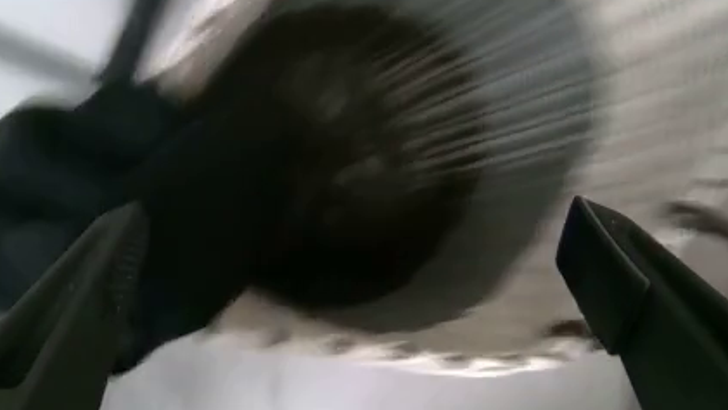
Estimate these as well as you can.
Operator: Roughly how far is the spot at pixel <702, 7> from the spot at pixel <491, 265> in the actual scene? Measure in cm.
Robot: 28 centimetres
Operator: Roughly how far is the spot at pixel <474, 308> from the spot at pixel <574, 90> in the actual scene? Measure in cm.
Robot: 27 centimetres
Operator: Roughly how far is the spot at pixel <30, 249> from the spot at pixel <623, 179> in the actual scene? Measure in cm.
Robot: 45 centimetres
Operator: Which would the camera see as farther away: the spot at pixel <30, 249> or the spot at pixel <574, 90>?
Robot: the spot at pixel <574, 90>
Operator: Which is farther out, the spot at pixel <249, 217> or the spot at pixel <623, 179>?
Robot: the spot at pixel <623, 179>
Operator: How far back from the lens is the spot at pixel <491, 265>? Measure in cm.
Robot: 53 centimetres
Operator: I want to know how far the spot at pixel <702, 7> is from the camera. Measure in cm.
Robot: 51 centimetres
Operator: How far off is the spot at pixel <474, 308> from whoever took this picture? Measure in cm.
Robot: 47 centimetres
